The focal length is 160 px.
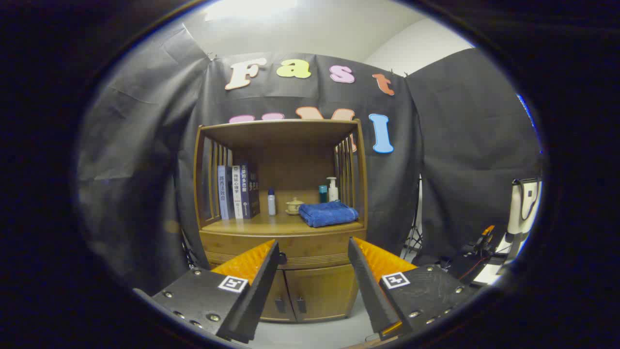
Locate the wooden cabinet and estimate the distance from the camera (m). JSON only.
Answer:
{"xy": [284, 271], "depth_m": 0.416}

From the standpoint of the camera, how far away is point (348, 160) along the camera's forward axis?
615 millimetres

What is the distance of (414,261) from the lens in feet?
3.19

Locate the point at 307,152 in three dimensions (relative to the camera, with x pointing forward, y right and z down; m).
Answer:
(0.807, -0.029, -0.166)

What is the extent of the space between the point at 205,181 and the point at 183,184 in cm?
14.0

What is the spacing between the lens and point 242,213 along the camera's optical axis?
60.2 centimetres

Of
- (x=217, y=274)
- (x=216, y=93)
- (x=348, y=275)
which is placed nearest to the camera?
(x=217, y=274)

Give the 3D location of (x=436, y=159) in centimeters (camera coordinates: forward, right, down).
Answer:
(85.7, 86.5, -17.2)

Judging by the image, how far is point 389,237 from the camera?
0.95 meters

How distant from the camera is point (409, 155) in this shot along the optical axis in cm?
92.2

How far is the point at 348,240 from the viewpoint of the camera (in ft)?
1.44

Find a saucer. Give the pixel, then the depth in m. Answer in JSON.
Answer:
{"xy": [294, 205], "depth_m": 0.667}

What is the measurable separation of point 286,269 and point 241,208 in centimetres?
33.7

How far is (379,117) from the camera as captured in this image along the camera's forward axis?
0.91 m

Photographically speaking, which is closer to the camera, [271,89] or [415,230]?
[271,89]

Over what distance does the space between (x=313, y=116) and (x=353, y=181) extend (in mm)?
511

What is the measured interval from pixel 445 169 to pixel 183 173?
1.60 metres

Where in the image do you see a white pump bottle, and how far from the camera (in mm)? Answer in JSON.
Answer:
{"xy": [333, 189], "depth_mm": 721}

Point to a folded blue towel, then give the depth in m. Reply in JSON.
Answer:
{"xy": [327, 214], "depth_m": 0.488}

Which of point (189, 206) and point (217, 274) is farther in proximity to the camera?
point (189, 206)

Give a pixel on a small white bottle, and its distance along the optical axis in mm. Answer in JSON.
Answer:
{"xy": [272, 202], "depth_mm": 681}

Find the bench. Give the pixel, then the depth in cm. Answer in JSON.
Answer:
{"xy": [271, 224], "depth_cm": 53.2}

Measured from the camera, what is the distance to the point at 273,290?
40.3 centimetres
